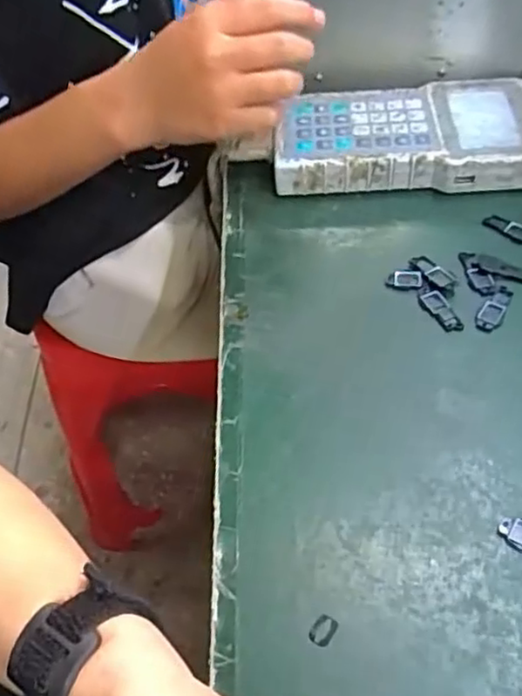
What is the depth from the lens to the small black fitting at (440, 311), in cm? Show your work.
Edge pixels: (423, 292), (462, 331)
Actual size across the line of sight ≈ 3.6 cm
Size in pixels = sqrt((462 - 423)^2 + (331 - 292)^2) = 55 px
Focal length ≈ 650 px
Distance from the camera = focal length * actual size / size in pixels = 650 * 3.6 / 55 = 42.5 cm
